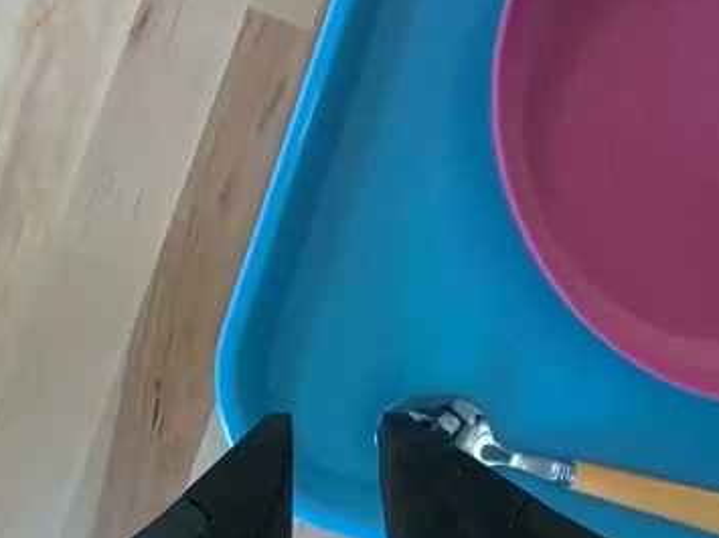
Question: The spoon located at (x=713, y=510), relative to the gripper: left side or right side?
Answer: Right, no doubt.

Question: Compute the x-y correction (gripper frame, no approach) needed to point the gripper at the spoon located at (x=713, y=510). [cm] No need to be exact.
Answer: You'd move 19 cm right and 13 cm down.

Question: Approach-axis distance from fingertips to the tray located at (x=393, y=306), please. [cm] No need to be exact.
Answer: Something like 18 cm.

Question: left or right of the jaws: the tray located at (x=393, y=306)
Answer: Right, I think.

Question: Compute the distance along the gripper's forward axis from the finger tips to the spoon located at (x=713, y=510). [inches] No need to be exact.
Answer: About 6 in, forward only.

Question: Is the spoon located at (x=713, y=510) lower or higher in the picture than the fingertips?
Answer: In the picture, the spoon located at (x=713, y=510) appears lower than the fingertips.

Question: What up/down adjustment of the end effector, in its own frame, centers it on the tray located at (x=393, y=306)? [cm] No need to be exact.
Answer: It's 3 cm down in the gripper's frame.

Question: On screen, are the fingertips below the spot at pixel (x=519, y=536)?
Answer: No.

